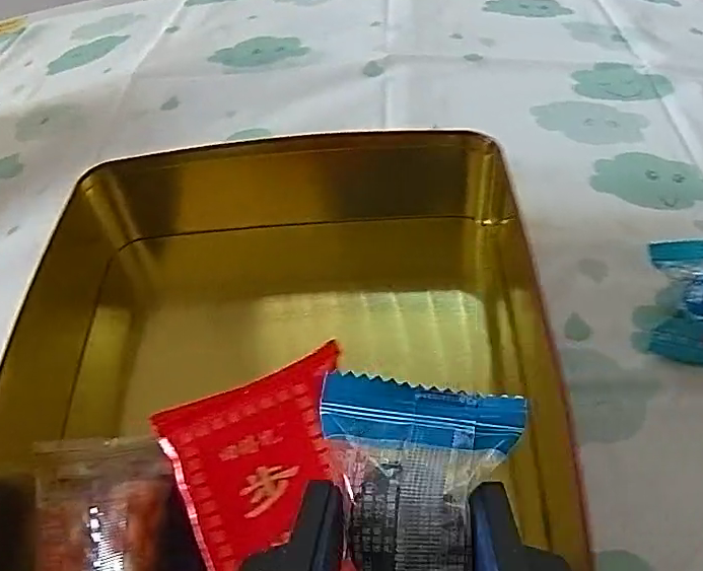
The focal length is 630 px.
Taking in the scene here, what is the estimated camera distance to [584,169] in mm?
297

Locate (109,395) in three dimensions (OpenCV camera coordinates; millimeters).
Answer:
(-96, 41, 231)

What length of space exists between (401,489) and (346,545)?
0.015 meters

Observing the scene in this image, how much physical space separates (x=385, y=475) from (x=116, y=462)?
0.339 feet

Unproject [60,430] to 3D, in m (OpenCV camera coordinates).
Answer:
(-0.112, 0.053, 0.216)

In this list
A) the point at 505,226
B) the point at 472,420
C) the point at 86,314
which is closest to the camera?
the point at 472,420

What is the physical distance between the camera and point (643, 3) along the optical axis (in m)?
0.437

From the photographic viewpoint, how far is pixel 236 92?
36.7 cm

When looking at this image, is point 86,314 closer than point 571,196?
Yes

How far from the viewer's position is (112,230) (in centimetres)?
26.4

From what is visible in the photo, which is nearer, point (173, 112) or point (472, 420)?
point (472, 420)

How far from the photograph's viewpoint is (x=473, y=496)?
0.356ft

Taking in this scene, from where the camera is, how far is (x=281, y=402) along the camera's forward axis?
0.173 meters

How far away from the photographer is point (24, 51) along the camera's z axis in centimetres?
47.1

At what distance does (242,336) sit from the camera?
0.806 feet

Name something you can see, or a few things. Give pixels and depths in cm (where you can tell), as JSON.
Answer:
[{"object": "red packet", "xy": [249, 475], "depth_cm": 16.4}, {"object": "gold tin", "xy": [300, 181], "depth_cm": 25.7}, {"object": "blue-edged clear packet", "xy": [411, 515]}]

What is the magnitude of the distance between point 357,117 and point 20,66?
31.5cm

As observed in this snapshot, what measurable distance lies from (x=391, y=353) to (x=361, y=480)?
0.121 m
